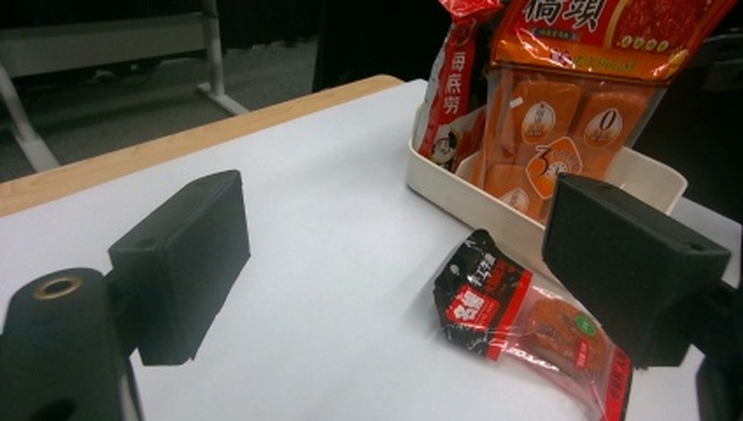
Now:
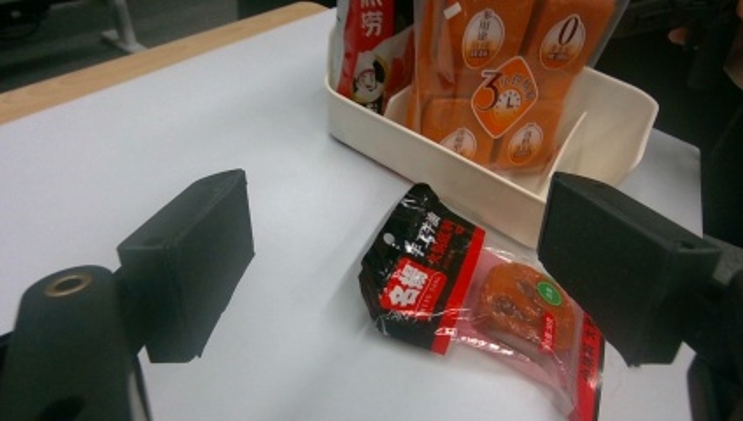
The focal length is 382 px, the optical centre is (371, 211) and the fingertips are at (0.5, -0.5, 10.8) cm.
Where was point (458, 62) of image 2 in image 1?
[517, 138]
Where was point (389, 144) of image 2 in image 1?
[457, 197]
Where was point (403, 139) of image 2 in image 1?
[469, 193]
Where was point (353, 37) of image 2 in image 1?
[436, 114]
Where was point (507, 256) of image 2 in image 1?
[550, 294]
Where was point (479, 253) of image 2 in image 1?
[527, 289]
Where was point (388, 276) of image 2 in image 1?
[452, 297]
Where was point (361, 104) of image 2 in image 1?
[436, 163]
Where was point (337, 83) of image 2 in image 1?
[419, 146]
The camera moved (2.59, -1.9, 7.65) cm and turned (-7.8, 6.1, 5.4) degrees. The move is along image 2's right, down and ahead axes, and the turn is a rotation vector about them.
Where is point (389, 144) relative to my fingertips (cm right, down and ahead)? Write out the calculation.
Match in image 1: (457, 197)
Lens distortion: small
With the camera's turn undone = (457, 197) rotated by (7.8, -6.1, -5.4) degrees = (412, 139)
Shift in x = 412 - 389 = 23 px
Pixels from centre = 412 - 371 = 41 px
Depth = (focal length * move right - pixels from centre * move ahead) / shift = (382 * 2.59 - 41 * 7.65) / 23 = (989.38 - 313.65) / 23 = 675.73 / 23 = 29.4 cm
Right of the camera = (x - centre x) * depth / focal length = (389 - 371) * 29.4 / 382 = 1.4 cm
Down from the camera = (y - centre y) * depth / focal length = (144 - 211) * 29.4 / 382 = -5.2 cm
From the fingertips = (right, down, depth) - fingertips = (1.4, -5.2, 29.4) - (0.5, -0.5, 10.8) = (0.9, -4.7, 18.6) cm
Between the fingers? no
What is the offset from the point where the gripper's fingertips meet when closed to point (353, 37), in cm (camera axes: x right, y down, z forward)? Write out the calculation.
Match in image 1: (436, 114)
Lens distortion: small
With the camera's turn undone = (436, 114) rotated by (7.8, -6.1, -5.4) degrees = (385, 54)
Shift in x = 385 - 353 = 32 px
Pixels from centre = 385 - 371 = 14 px
Depth = (focal length * move right - pixels from centre * move ahead) / shift = (382 * 2.59 - 14 * 7.65) / 32 = (989.38 - 107.1) / 32 = 882.28 / 32 = 27.6 cm
Right of the camera = (x - centre x) * depth / focal length = (353 - 371) * 27.6 / 382 = -1.3 cm
Down from the camera = (y - centre y) * depth / focal length = (37 - 211) * 27.6 / 382 = -12.6 cm
From the fingertips = (right, down, depth) - fingertips = (-1.3, -12.6, 27.6) - (0.5, -0.5, 10.8) = (-1.8, -12.1, 16.8) cm
Between the fingers? no
